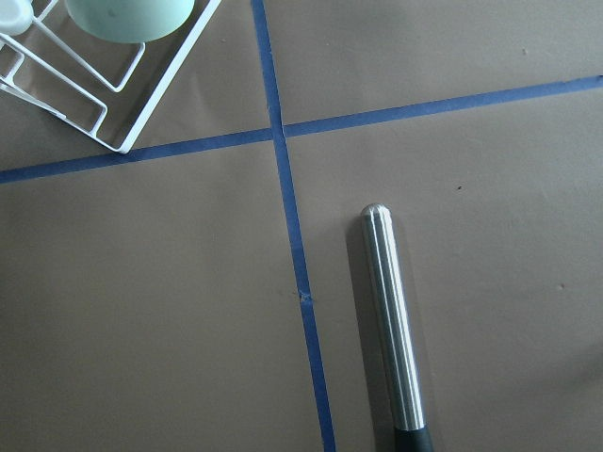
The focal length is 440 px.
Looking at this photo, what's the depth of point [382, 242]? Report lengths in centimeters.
33.5 cm.
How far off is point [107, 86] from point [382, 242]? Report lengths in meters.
It comes to 0.235 m.
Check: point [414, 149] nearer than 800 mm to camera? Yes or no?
Yes
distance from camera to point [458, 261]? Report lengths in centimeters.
Roughly 35.0 cm from the viewpoint.
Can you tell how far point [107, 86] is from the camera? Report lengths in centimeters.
Close to 32.2 cm.
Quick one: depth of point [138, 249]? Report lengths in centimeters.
Point [138, 249] sits about 34.6 cm away.
